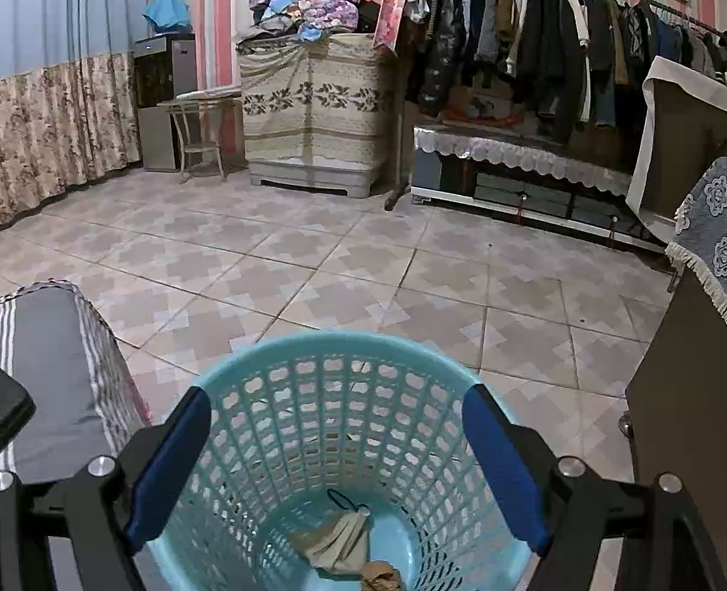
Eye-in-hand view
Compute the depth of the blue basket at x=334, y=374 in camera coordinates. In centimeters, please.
About 32.6 cm.

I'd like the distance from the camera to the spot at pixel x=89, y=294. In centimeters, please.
About 115.9 cm.

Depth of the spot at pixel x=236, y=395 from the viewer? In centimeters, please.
About 28.4 cm.

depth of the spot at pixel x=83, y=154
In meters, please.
About 2.062 m.

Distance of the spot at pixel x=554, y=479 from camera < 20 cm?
Yes.

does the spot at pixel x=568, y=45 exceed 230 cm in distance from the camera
No.

